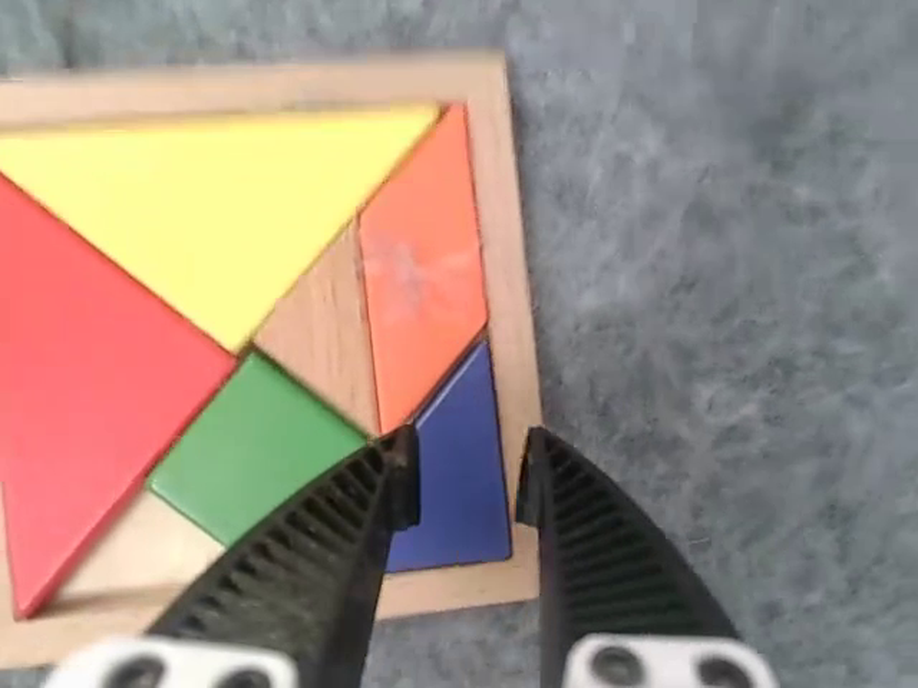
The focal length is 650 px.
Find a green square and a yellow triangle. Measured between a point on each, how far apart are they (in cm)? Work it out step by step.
Green square: at (253, 452), depth ~ 14.2 cm
Yellow triangle: at (217, 194), depth ~ 14.3 cm
Offset in the image plane ~ 5.7 cm
Depth offset = 14.3 - 14.2 = 0.1 cm
Total distance = sqrt(offset in the image plane**2 + depth offset**2) = sqrt(5.7**2 + 0.1**2) = 5.7 cm
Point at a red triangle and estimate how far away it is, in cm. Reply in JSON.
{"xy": [81, 380], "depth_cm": 13.9}
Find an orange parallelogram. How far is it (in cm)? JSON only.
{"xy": [425, 280], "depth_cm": 14.7}
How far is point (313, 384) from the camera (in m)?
0.14
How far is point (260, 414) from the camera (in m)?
0.14
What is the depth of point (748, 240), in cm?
15.6
